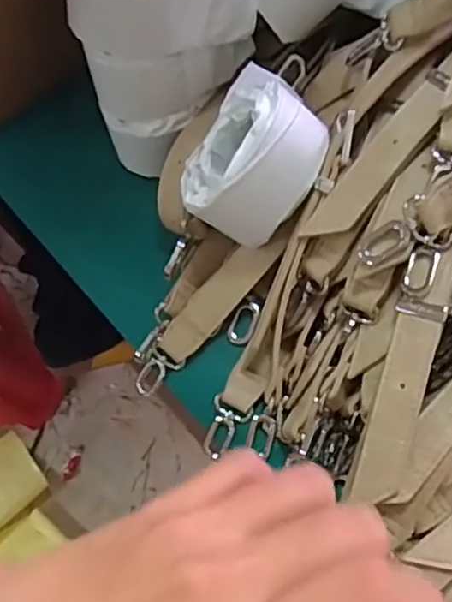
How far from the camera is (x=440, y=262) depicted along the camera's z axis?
358mm

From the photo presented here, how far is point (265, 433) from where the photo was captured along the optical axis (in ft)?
1.36

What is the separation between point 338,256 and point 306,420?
0.10 meters

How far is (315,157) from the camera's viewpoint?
15.25 inches

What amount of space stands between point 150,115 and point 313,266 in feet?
0.52

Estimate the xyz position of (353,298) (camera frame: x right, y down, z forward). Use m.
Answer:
(0.072, -0.001, 0.374)

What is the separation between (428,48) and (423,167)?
0.07m

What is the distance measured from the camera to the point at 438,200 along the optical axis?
34.5cm

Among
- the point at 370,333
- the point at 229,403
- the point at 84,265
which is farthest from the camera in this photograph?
the point at 84,265

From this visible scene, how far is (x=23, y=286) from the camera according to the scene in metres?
1.34

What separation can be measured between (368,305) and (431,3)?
0.579 ft

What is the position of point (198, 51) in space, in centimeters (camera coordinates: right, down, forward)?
(-1.7, -15.7, 43.6)

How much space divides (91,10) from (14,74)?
14.5 centimetres

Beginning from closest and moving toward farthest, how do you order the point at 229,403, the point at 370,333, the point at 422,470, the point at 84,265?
the point at 422,470 < the point at 370,333 < the point at 229,403 < the point at 84,265

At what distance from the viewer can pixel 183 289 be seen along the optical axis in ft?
1.45

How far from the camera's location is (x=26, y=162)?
21.61 inches

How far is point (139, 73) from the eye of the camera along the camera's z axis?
433 mm

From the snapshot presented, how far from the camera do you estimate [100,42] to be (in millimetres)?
417

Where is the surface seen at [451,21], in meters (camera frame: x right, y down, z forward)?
(0.127, -0.157, 0.378)

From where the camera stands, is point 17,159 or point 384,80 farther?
point 17,159

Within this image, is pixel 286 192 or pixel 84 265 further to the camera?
pixel 84 265

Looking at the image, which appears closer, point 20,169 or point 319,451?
point 319,451

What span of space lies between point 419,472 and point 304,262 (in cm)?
13.8
